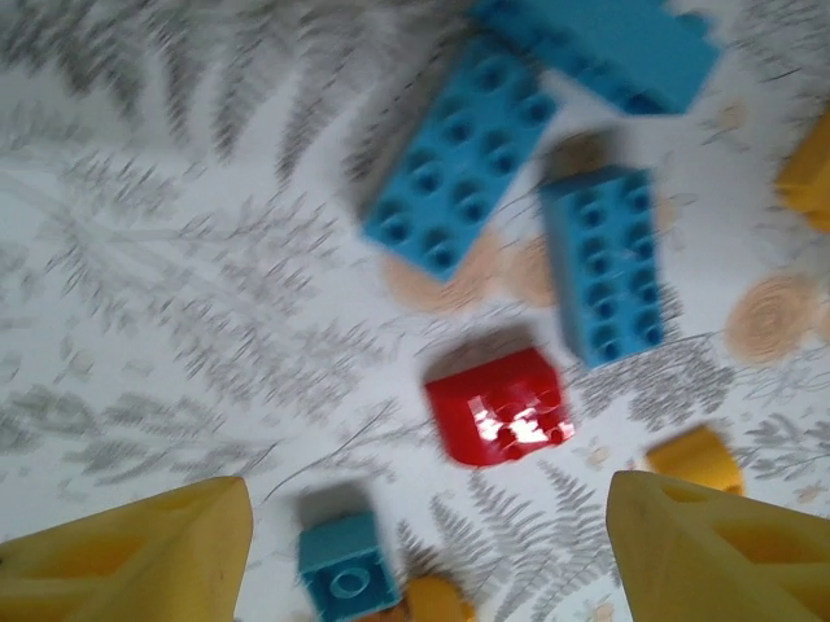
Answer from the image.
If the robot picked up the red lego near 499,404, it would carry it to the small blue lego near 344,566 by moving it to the left in the frame.
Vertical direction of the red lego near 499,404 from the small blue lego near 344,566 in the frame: up
